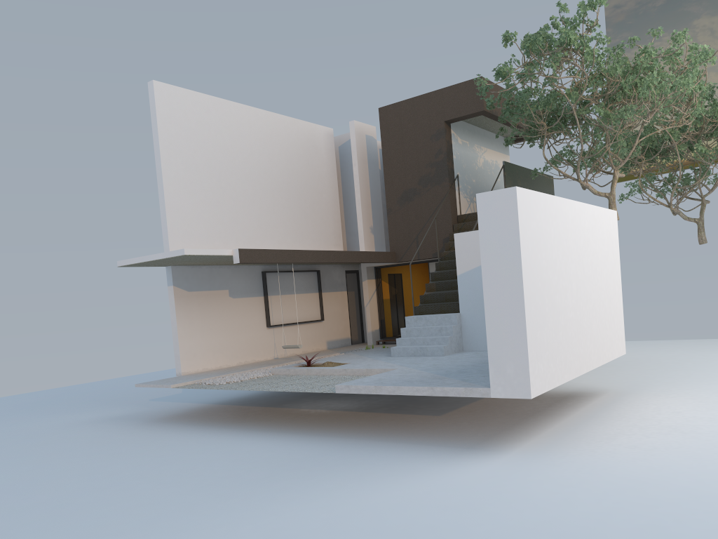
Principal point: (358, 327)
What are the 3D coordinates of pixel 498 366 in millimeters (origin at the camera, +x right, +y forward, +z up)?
(1606, 7109, -435)

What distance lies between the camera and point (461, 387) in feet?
24.5

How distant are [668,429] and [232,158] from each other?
33.4 ft

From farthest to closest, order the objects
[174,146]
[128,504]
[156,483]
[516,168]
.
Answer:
[516,168] → [174,146] → [156,483] → [128,504]

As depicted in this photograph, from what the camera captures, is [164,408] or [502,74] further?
[164,408]

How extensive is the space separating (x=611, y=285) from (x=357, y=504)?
19.8 ft

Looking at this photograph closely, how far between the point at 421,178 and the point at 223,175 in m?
4.55

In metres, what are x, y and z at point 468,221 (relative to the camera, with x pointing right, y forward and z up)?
(2.51, 14.16, 2.44)

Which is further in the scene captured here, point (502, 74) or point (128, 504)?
point (502, 74)

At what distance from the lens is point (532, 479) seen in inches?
240

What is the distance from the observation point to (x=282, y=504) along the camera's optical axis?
5961 millimetres

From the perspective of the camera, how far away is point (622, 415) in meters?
8.61

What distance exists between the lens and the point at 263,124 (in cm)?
1442

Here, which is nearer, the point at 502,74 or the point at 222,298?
the point at 502,74

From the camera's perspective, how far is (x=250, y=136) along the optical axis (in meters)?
14.1

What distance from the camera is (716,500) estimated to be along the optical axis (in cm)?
513

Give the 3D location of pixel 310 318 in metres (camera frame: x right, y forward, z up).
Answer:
(-1.21, 15.43, 0.24)

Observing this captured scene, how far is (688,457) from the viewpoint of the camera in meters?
6.40

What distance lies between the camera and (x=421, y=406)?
34.6 ft

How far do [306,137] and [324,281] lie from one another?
363 centimetres

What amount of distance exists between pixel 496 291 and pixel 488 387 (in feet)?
3.70

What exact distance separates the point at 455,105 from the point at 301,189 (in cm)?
419

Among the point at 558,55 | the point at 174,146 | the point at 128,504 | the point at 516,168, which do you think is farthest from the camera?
the point at 516,168
